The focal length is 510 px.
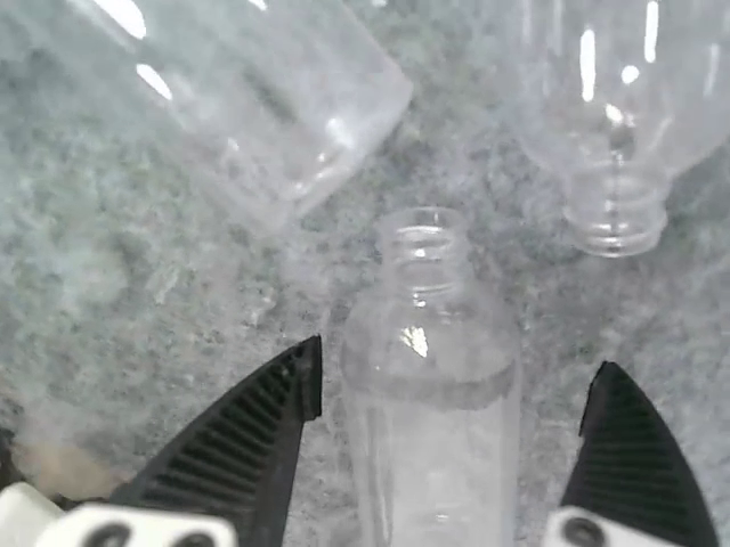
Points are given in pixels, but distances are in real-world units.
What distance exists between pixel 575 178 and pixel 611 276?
31 mm

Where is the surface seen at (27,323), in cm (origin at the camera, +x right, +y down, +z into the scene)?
(-9.6, 1.3, 14.2)

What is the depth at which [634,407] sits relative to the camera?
0.102 metres

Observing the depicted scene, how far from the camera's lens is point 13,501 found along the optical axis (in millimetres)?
132

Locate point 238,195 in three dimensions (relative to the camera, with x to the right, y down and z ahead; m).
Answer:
(-0.035, -0.020, 0.130)

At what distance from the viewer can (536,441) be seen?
162mm

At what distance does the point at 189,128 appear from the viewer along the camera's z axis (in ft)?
0.404

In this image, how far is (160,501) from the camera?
82mm

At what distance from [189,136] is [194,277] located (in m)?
0.037

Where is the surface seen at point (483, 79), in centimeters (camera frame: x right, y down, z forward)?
(2.5, -4.6, 12.1)

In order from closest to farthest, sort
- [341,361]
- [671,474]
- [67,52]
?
[671,474]
[67,52]
[341,361]

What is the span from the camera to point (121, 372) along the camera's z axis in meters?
0.149

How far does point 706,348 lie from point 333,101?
0.419ft

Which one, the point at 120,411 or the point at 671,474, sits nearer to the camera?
the point at 671,474

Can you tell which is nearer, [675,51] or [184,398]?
[675,51]

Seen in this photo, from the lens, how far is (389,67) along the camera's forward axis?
11.9 centimetres

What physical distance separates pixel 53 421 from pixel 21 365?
20 millimetres

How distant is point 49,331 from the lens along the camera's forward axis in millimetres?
143

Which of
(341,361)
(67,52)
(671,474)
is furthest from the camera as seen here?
(341,361)

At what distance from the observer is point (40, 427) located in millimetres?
155

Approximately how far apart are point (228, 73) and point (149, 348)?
3.09 inches

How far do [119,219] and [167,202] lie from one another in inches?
0.53
